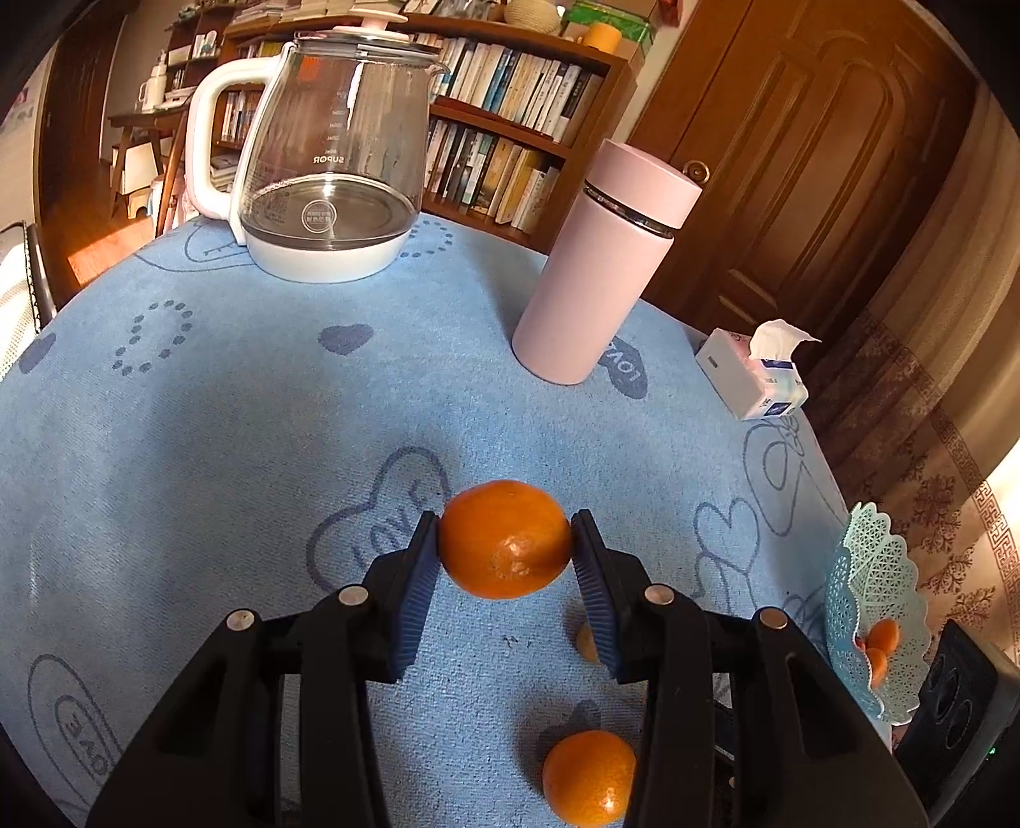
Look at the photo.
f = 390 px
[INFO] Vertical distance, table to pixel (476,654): 0.00 m
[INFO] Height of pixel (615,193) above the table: 0.13 m
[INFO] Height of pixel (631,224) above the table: 0.12 m
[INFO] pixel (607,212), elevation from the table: 0.12 m
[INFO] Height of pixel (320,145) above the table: 0.10 m
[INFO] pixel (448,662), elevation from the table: 0.00 m
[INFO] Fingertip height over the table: 0.05 m
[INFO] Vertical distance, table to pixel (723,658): 0.10 m
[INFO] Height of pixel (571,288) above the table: 0.06 m
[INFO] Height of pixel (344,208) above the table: 0.06 m
